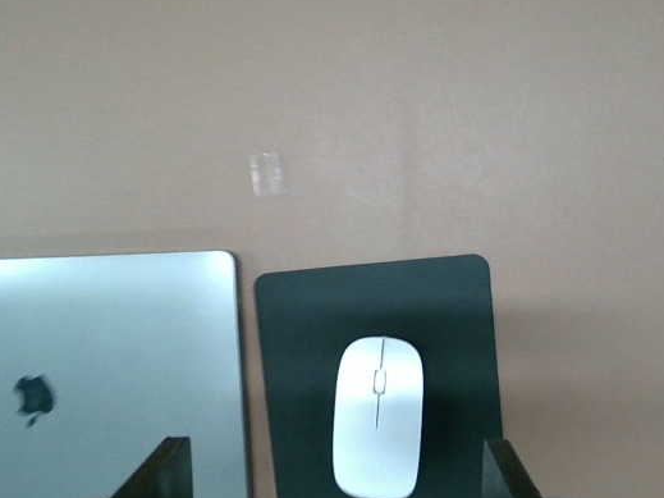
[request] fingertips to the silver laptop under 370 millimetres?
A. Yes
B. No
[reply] A.
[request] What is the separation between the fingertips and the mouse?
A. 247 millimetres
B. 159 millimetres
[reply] B.
